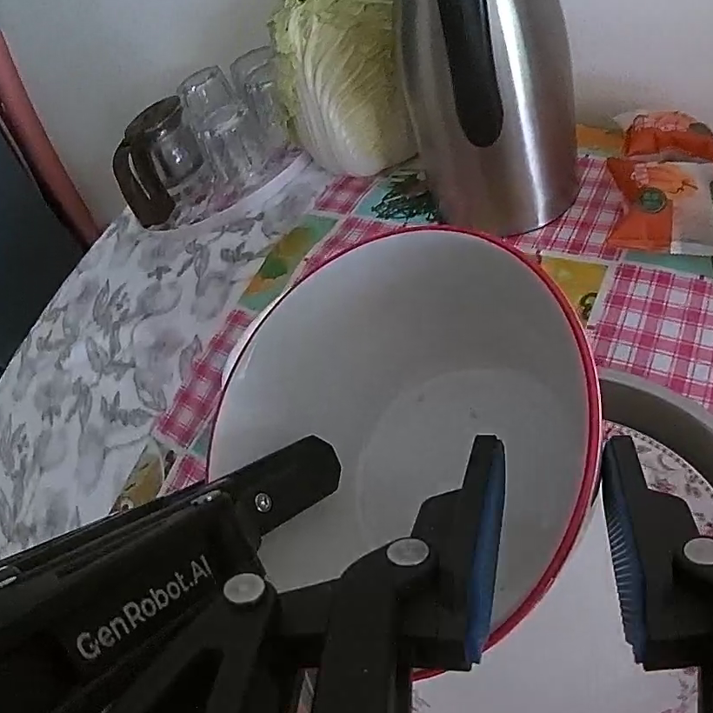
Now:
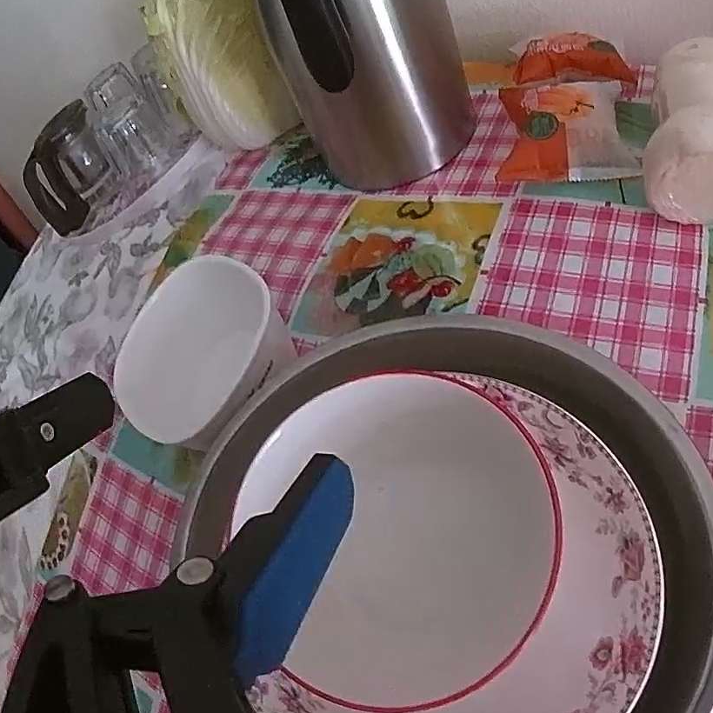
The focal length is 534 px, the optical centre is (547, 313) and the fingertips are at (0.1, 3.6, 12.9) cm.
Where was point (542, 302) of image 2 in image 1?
[642, 360]
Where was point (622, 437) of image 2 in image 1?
out of view
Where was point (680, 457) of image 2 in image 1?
out of view
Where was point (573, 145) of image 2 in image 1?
[677, 222]
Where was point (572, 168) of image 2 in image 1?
[674, 242]
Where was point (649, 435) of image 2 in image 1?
out of view
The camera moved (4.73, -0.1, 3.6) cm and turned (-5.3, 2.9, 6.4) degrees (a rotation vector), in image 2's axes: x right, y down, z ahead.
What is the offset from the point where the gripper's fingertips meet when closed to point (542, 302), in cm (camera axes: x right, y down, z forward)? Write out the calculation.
In image 1: (642, 360)
Lens distortion: small
With the camera's turn undone = (642, 360) rotated by (5.3, -2.9, -6.4) degrees = (616, 301)
Parallax in x = 616 − 542 = 74 px
Pixels from centre = 616 − 547 = 69 px
Depth = (focal length × move right − pixels from centre × move ahead) ÷ parallax = (534 × 4.73 − 69 × 3.6) ÷ 74 = (2525.82 − 248.4) ÷ 74 = 2277.42 ÷ 74 = 30.8 cm
Right of the camera = (x − centre x) × depth ÷ focal length = (542 − 547) × 30.8 ÷ 534 = -0.3 cm
Down from the camera = (y − centre y) × depth ÷ focal length = (302 − 313) × 30.8 ÷ 534 = -0.6 cm
From the fingertips = (right, down, depth) − fingertips = (-0.3, -0.6, 30.8) − (0.1, 3.6, 12.9) = (-0.4, -4.2, 17.9) cm
Between the fingers? no
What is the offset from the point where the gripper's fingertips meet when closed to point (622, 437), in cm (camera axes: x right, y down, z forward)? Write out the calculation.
In image 1: out of view, so can't triangulate
Depth ≈ 20.2 cm
Right of the camera = (x − centre x) × depth ÷ focal length = (622 − 547) × 20.2 ÷ 534 = 2.8 cm
Down from the camera = (y − centre y) × depth ÷ focal length = (437 − 313) × 20.2 ÷ 534 = 4.7 cm
From the fingertips = (right, down, depth) − fingertips = (2.8, 4.7, 20.2) − (0.1, 3.6, 12.9) = (2.7, 1.1, 7.3) cm
Between the fingers? no
